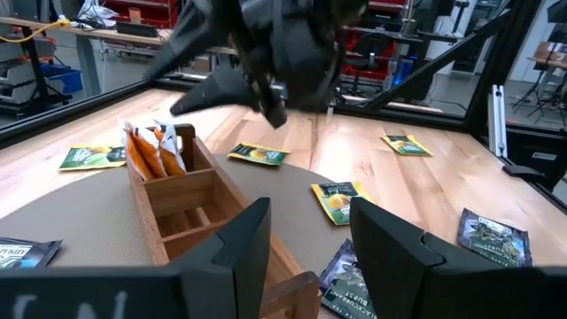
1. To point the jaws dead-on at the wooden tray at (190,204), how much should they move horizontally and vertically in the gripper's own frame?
Left by 9.8 centimeters; down by 7.1 centimeters.
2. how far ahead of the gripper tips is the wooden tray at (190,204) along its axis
Approximately 13.8 centimeters.
